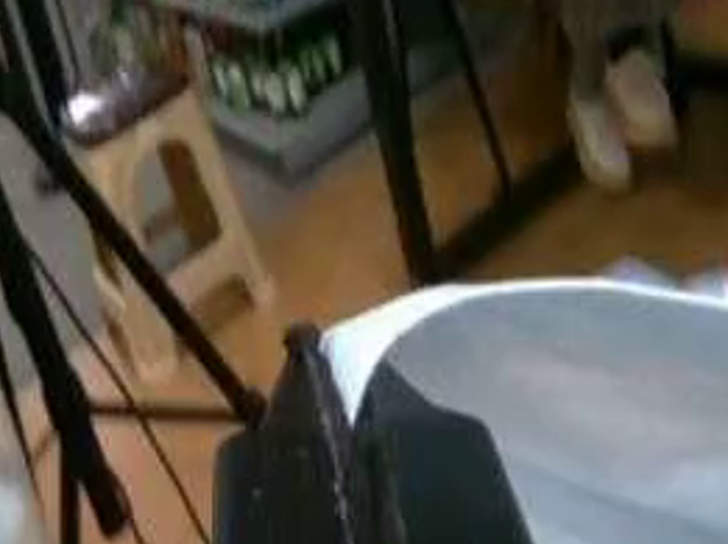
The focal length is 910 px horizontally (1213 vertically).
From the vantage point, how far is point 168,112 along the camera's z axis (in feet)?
6.924

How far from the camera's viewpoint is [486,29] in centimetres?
254.3

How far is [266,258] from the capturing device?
2.460 metres

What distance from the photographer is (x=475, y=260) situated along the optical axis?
2042mm

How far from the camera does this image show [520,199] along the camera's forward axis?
2.112 m

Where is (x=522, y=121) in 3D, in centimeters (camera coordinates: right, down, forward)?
(40.0, -28.8, 244.4)

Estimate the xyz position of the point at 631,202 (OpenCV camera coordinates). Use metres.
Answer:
(0.590, -0.113, 2.137)

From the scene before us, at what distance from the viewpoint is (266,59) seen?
2.871 m

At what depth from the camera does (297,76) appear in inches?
111.55

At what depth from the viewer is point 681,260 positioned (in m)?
1.923

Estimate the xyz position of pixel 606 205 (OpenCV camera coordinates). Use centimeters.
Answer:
(54.4, -11.0, 216.9)

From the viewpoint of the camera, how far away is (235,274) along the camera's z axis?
2314mm
